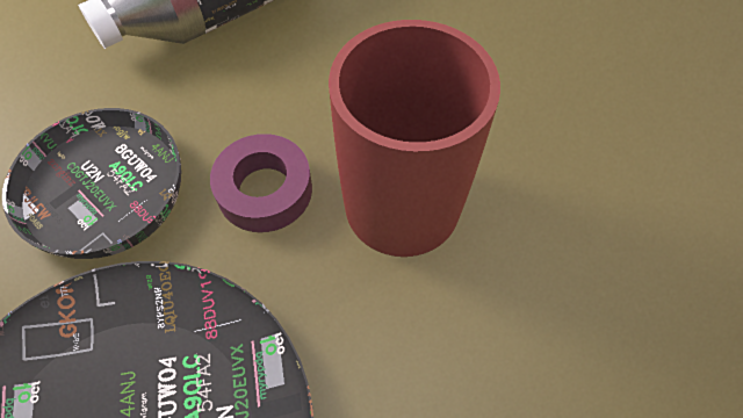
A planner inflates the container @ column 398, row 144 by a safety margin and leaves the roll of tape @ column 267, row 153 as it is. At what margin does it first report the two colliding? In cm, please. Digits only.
2.0

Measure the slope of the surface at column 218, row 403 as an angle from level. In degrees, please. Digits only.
0

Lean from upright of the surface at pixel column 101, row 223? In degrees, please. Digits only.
90

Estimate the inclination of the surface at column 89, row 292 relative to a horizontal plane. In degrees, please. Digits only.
23

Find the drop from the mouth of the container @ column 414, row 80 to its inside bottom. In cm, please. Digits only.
10.8

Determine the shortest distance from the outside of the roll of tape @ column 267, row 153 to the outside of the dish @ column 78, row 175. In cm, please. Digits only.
1.9

